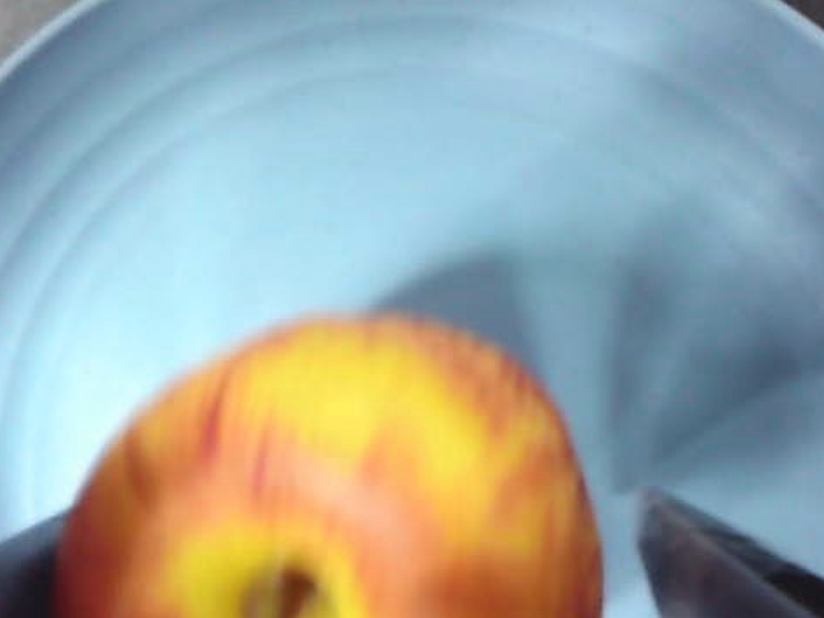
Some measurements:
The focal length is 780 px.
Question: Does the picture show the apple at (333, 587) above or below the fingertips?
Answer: below

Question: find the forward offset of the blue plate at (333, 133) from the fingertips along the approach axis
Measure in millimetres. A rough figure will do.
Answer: 33

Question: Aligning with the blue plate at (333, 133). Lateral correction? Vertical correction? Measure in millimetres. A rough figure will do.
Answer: left: 9 / up: 59

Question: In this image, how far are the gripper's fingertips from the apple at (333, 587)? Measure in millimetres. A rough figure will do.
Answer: 52

